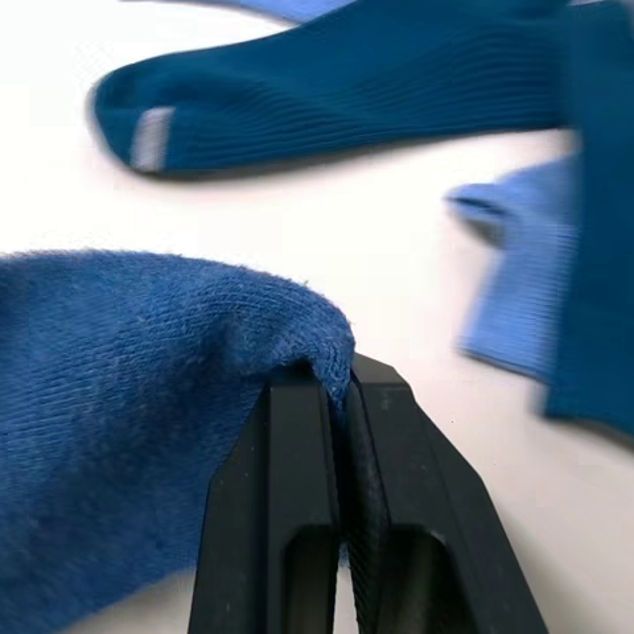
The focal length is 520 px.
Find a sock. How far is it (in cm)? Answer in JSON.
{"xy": [383, 71], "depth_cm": 19.1}
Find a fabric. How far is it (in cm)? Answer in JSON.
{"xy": [58, 399], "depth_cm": 8.0}
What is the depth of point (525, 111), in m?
0.181
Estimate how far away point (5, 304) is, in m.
0.085
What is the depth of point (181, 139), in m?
0.178
